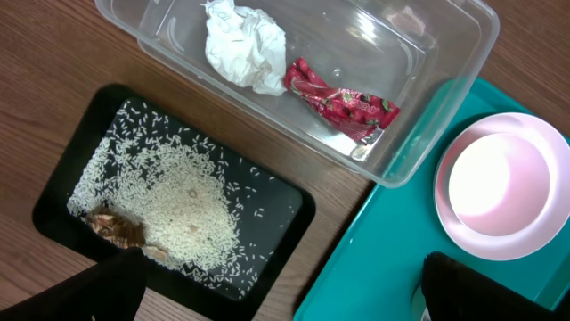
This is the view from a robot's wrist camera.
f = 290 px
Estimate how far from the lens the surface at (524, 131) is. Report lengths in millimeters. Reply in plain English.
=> Along the camera's viewing axis, the surface at (524, 131) is 361 millimeters out.
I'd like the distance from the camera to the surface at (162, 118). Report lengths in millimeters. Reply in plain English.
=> The estimated depth of the surface at (162, 118) from the camera is 342 millimeters.
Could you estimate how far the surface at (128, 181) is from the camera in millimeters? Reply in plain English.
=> From the lens, the surface at (128, 181) is about 345 millimeters away.
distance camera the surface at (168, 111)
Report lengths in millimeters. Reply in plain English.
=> The z-distance from the camera to the surface at (168, 111) is 342 millimeters.
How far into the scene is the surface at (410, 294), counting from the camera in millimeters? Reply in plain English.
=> From the lens, the surface at (410, 294) is about 383 millimeters away.
